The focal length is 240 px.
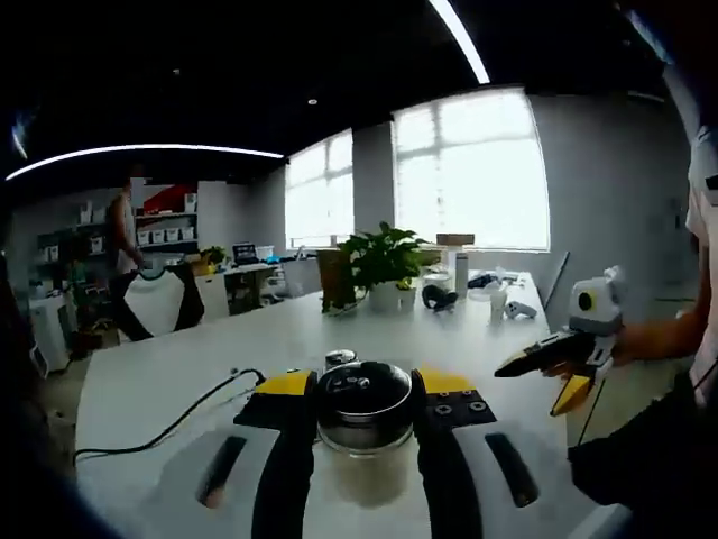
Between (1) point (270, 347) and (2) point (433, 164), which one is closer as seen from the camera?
(1) point (270, 347)

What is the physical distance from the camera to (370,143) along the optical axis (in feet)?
9.107

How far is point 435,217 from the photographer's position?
246.5 cm

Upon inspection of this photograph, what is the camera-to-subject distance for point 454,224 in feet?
7.691

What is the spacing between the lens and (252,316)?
37.53 inches

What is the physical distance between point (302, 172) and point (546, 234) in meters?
3.706

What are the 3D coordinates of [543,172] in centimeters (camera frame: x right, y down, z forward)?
(166.4, -88.9, 162.5)

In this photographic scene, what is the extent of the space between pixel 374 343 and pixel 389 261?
1.202 feet

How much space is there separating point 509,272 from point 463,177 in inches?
44.70

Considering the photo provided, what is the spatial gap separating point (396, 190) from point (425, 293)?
77.70 inches

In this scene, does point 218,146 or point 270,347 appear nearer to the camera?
point 270,347

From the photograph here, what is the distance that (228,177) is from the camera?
426.6 centimetres

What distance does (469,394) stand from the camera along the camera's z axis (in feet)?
0.243

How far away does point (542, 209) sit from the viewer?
173.7 cm

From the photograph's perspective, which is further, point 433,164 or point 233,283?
point 233,283

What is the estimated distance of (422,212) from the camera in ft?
8.399

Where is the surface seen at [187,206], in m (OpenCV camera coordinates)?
(-3.502, -1.195, 3.548)
